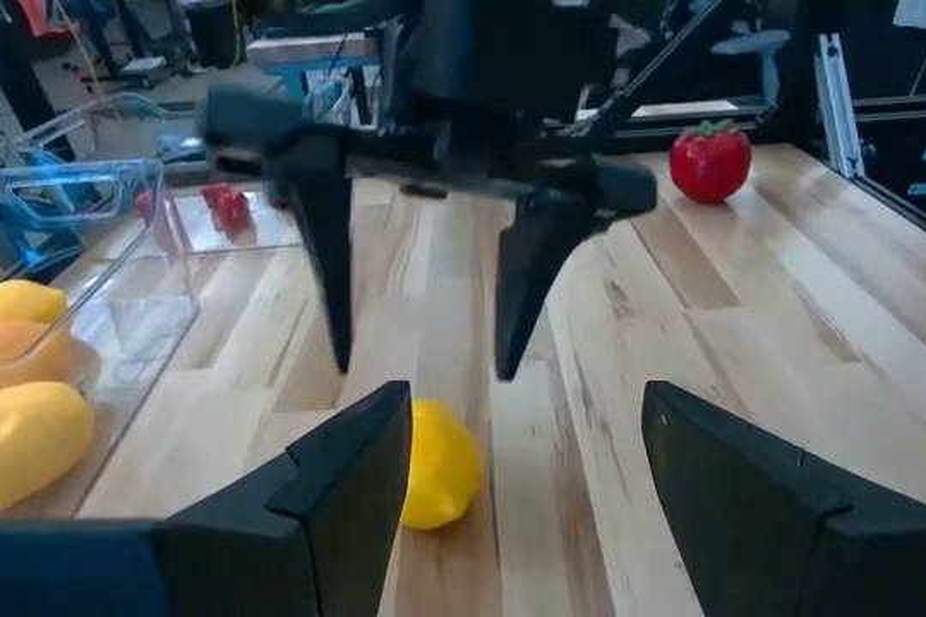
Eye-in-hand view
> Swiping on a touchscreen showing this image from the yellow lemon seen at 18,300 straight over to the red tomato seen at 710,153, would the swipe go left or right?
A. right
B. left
A
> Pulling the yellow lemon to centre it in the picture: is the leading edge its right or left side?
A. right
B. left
A
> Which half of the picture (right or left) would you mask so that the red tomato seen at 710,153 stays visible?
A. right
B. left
B
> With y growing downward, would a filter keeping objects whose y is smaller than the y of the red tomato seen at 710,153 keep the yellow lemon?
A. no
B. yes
A
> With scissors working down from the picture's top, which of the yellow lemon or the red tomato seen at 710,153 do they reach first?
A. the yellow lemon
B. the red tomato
B
